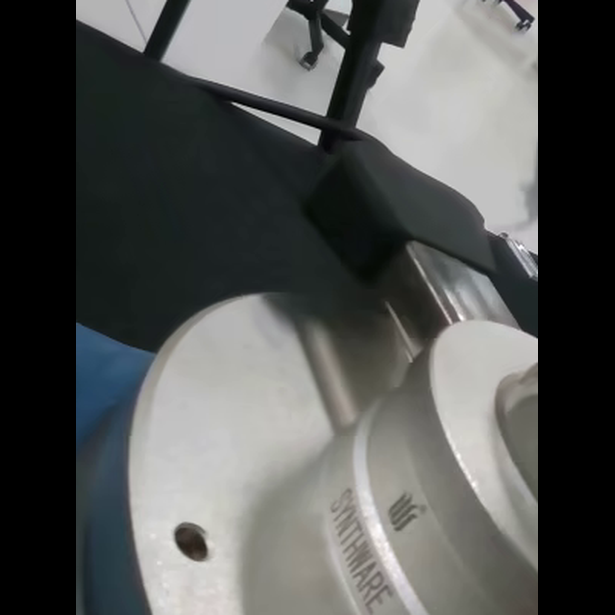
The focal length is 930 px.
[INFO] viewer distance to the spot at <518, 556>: 4.6 in
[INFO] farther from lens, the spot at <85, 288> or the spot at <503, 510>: The spot at <85, 288>
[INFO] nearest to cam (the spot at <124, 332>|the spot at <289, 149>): The spot at <124, 332>
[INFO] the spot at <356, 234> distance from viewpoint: 7.6 in
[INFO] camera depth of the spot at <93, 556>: 5.0 in
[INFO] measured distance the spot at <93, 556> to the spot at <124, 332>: 7.0 in
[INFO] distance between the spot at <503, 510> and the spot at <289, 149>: 16.0 in
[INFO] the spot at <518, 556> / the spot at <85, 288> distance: 8.5 in
